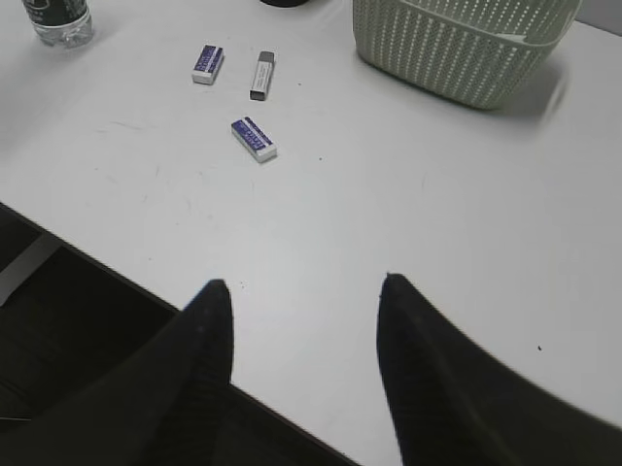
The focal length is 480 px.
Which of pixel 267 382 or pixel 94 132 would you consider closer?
pixel 267 382

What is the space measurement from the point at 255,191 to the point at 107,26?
27.9 centimetres

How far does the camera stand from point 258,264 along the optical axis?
0.369m

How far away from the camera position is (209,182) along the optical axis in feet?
1.353

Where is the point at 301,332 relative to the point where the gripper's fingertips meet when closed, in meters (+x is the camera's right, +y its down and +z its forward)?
(-0.007, 0.058, 0.219)

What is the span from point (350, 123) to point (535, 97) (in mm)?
203

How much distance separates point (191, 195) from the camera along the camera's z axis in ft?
1.321

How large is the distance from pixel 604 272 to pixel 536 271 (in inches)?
2.16

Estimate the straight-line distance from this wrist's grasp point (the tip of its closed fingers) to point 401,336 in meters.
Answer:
0.030

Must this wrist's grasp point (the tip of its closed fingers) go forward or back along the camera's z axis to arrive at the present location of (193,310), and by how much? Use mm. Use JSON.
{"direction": "back", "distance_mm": 22}

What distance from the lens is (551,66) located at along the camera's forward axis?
0.536m

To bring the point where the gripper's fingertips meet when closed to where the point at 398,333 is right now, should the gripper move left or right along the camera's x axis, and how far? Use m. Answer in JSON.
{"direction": "right", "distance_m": 0.019}

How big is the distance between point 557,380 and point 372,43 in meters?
0.344

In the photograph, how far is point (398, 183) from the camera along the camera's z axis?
42.3 cm

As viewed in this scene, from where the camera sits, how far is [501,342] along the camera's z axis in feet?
1.130

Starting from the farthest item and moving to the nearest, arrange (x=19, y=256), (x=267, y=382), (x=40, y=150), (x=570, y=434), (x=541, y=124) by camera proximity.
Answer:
(x=19, y=256)
(x=541, y=124)
(x=40, y=150)
(x=267, y=382)
(x=570, y=434)

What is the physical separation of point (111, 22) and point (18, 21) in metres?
0.096

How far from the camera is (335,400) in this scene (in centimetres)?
31.5

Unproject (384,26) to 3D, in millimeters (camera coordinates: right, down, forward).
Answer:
(69, -181, 459)

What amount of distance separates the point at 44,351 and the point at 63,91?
830 mm

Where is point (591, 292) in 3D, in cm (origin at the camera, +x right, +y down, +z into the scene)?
(21.5, 6.0, 37.2)

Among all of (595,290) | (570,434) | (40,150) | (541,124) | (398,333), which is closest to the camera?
(570,434)

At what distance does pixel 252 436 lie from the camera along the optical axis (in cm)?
100.7

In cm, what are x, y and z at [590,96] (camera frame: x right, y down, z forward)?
(29.4, -12.6, 51.0)

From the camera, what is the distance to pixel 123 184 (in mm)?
406

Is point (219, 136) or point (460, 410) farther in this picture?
point (219, 136)
